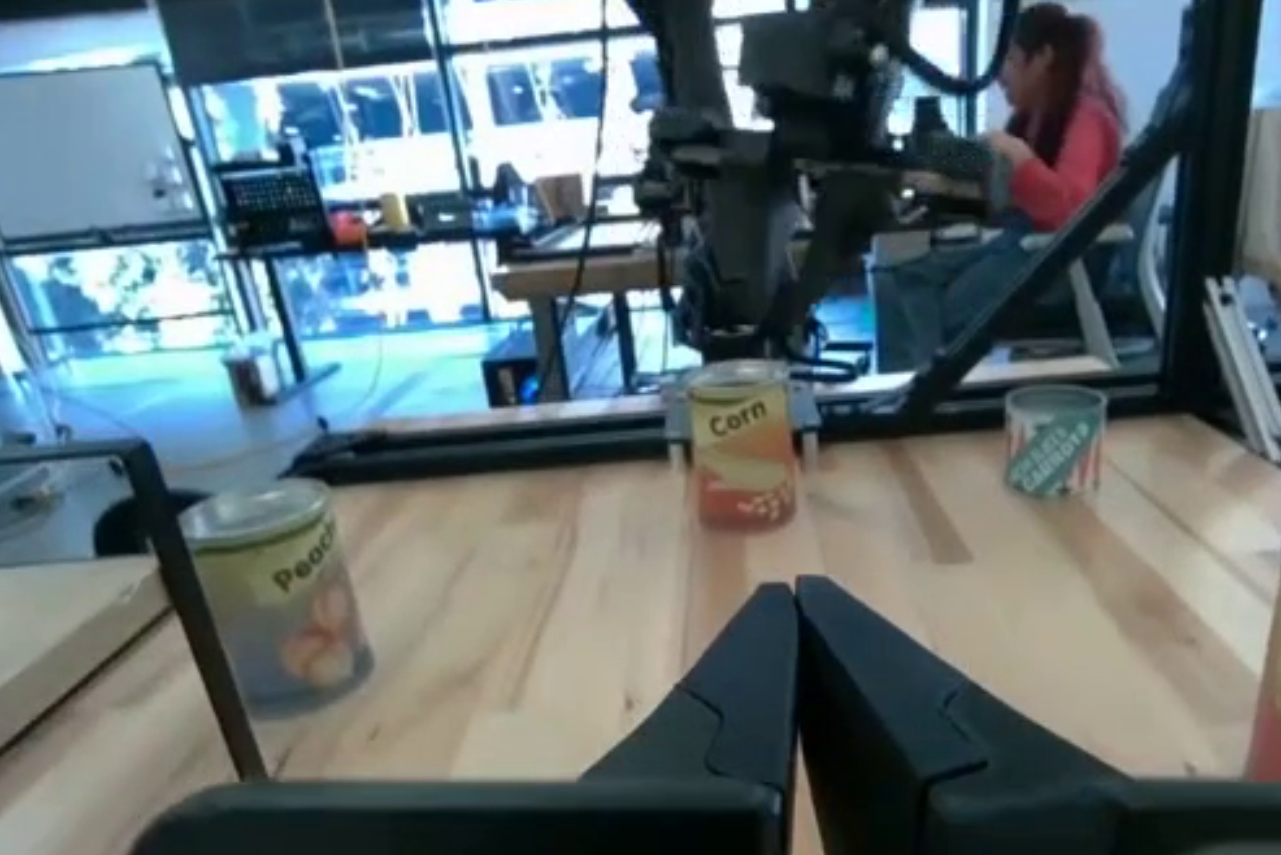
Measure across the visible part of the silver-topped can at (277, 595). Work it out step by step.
Real size ≈ 10.9 cm
Edges: (250, 491), (307, 707)
Size in the image = sqrt((307 - 250)^2 + (707 - 491)^2) = 223 px
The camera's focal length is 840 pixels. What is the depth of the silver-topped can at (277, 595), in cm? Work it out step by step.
Distance from the camera = focal length * real size / size in the image = 840 * 10.9 / 223 = 41.1 cm
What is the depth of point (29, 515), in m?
3.009
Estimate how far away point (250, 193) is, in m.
3.521
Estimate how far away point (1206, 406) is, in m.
0.665
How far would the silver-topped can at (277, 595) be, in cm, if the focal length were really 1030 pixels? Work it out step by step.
Distance from the camera = focal length * real size / size in the image = 1030 * 10.9 / 223 = 50.3 cm
